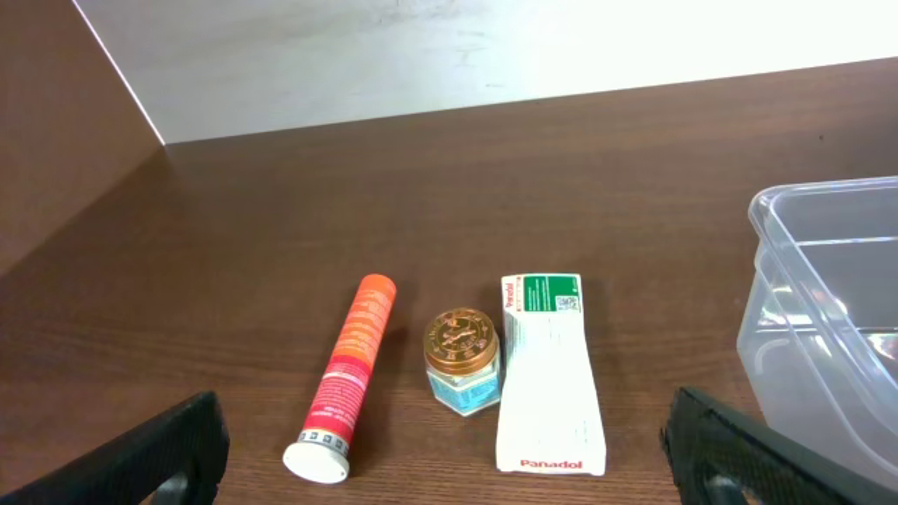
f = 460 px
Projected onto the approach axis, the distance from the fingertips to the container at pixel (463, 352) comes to 4.7 in.
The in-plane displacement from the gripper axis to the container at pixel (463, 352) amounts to 0.3 in to the right and 3.1 in down.
